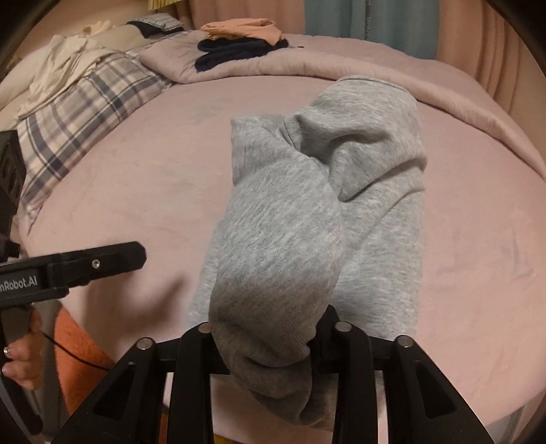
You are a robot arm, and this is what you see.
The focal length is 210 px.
[request] garment visible?
[reply] yep
